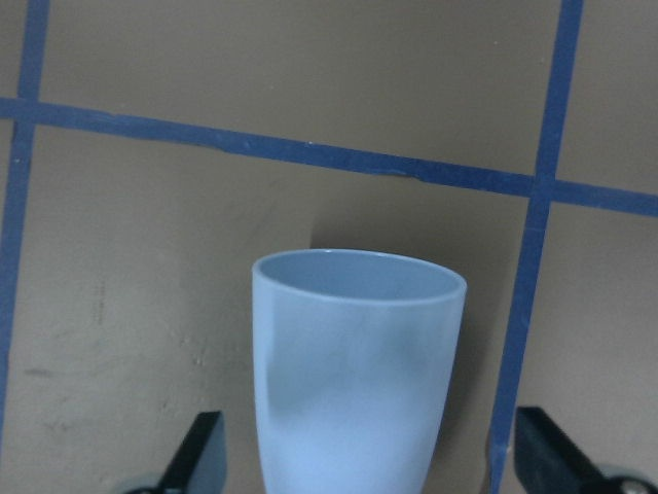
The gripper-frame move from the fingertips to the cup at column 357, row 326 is 0.004 metres to the left, 0.035 metres up and 0.009 metres back.
